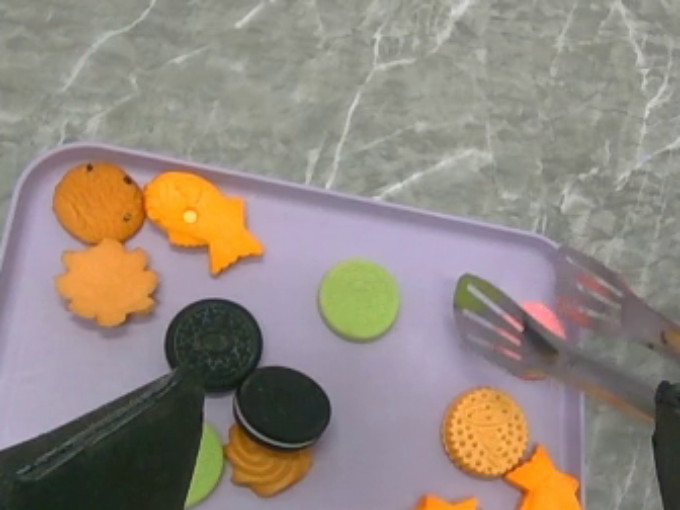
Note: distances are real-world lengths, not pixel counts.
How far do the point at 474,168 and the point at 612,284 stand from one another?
114mm

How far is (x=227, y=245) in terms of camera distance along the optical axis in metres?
0.415

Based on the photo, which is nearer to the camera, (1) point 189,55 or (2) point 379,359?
(2) point 379,359

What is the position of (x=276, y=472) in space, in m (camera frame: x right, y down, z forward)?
(-0.030, 0.104, 0.381)

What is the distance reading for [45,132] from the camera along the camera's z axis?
0.425 m

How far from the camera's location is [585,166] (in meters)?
0.511

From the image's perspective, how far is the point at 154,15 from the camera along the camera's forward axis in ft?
1.522

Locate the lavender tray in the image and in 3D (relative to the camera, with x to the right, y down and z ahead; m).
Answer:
[35,357], at (-0.137, 0.047, 0.382)

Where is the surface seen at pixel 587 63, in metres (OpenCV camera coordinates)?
(0.173, -0.134, 0.543)

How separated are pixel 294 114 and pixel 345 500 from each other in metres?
0.217

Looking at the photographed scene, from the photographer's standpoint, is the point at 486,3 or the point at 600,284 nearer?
the point at 600,284

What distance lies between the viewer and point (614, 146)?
524 mm

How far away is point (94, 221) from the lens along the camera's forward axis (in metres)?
0.404

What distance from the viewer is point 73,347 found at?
0.388 m

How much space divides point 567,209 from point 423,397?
163mm

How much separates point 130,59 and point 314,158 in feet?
0.361

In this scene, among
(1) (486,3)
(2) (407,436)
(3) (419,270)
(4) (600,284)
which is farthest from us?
(1) (486,3)

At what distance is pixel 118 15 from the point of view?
1.502 feet
